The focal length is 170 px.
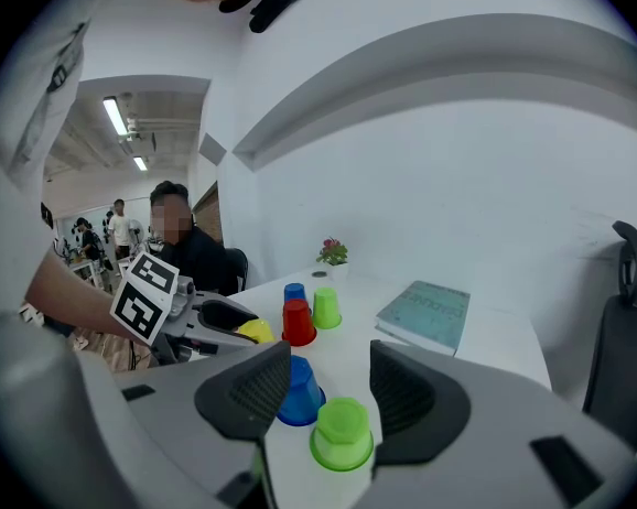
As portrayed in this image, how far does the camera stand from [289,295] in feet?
1.218

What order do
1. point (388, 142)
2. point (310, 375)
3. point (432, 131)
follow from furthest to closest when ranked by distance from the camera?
point (388, 142) → point (432, 131) → point (310, 375)

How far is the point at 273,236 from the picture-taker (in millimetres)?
1088

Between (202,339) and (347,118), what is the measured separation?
750mm

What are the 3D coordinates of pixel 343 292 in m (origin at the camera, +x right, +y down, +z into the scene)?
(0.078, 0.120, 0.512)

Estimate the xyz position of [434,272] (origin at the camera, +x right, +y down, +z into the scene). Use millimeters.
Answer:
(346, 52, 432)

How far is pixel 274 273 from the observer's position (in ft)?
3.911

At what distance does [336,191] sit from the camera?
0.641 meters

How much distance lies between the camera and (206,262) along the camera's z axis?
797 millimetres

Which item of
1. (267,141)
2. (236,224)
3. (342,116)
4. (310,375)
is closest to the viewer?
(310,375)

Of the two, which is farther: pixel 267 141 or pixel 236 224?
pixel 236 224

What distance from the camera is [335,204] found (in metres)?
0.660

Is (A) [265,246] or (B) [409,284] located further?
(A) [265,246]

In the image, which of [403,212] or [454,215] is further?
[403,212]

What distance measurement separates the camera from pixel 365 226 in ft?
1.906

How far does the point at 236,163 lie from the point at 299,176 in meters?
0.635

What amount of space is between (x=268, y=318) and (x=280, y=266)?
71.9 centimetres

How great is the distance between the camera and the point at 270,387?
70 millimetres

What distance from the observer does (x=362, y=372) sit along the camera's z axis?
0.230 metres

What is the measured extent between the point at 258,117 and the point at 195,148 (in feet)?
11.677

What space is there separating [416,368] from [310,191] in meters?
0.776

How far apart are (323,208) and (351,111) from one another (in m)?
0.400

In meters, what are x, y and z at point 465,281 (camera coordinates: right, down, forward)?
(0.411, 0.072, 0.367)
